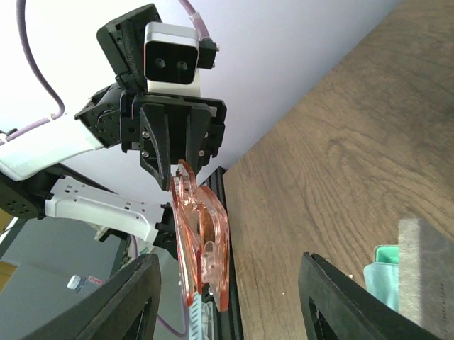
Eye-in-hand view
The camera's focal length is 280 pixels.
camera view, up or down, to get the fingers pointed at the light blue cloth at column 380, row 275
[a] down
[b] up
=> a
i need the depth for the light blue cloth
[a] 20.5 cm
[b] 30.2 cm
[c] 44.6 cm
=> b
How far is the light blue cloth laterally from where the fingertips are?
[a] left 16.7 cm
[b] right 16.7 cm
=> b
